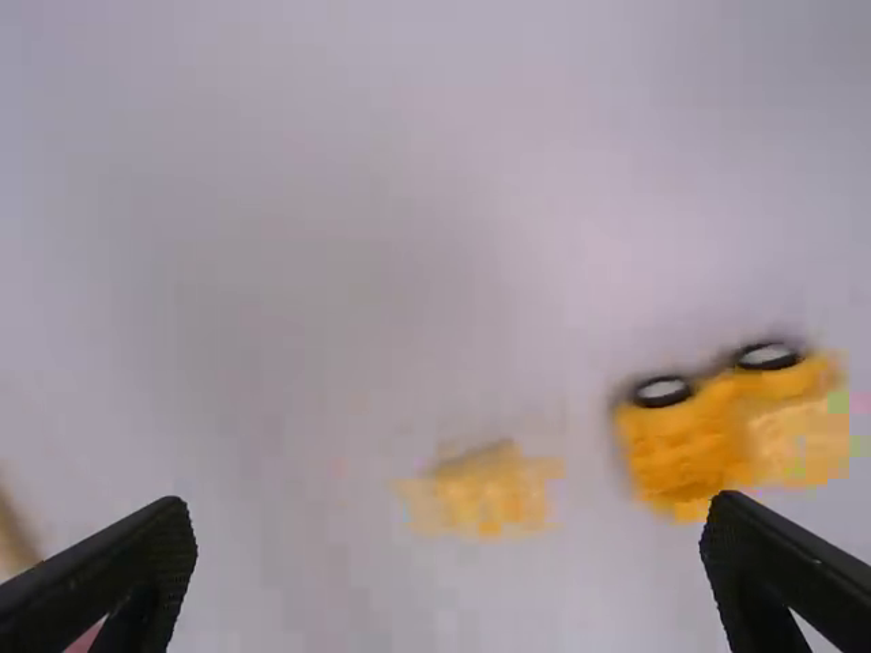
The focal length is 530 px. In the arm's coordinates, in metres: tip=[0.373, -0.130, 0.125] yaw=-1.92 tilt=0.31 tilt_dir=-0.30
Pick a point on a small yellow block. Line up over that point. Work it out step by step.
Small yellow block: pixel (489, 494)
Going straight down, the gripper lands at: (454, 358)
Offset right in the image ~ 0.015 m
Offset up in the image ~ -0.059 m
Image right, in the arm's axes = (cos(yaw), sin(yaw)) = (cos(-1.92), sin(-1.92)) = (-0.342, -0.940)
Image up, in the arm's axes = (-sin(yaw), cos(yaw)) = (0.940, -0.342)
Move = offset right * image right + offset up * image up = 0.015 * (-0.342, -0.940) + (-0.059) * (0.940, -0.342) = (-0.061, 0.006) m
New position = tip + move = (0.373, -0.130) + (-0.061, 0.006) = (0.312, -0.124) m
Distance to move = sqrt((-0.061)**2 + 0.006**2) = 0.061 m
Already lined up (within 0.02 m)? 0.061 >= 0.02, so no
